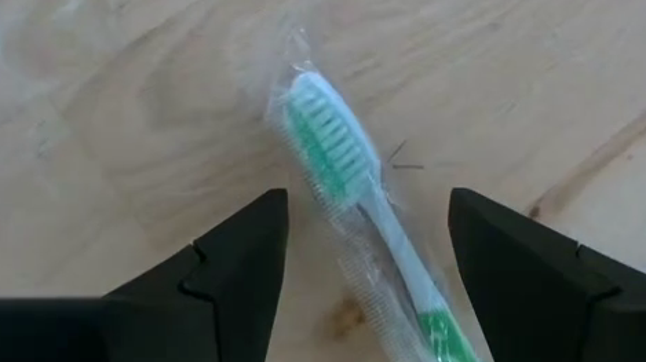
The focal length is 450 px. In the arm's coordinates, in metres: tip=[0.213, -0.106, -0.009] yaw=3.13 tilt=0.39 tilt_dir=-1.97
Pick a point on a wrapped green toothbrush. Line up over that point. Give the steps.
Wrapped green toothbrush: at (356, 204)
Where the gripper would land: (363, 202)
Offset right in the picture ~ -0.002 m
Offset up in the picture ~ -0.001 m
Picture right, in the arm's axes = (cos(yaw), sin(yaw)) = (cos(3.13), sin(3.13)) = (-1.000, 0.012)
Picture up, in the arm's axes = (-sin(yaw), cos(yaw)) = (-0.012, -1.000)
Move = offset right * picture right + offset up * picture up = -0.002 * (-1.000, 0.012) + (-0.001) * (-0.012, -1.000) = (0.002, 0.001) m
Target = tip + move = (0.213, -0.106) + (0.002, 0.001) = (0.215, -0.105) m
Length of the move = sqrt(0.002**2 + 0.001**2) = 0.002 m
Already lined up (within 0.02 m)? 0.002 < 0.02, so yes
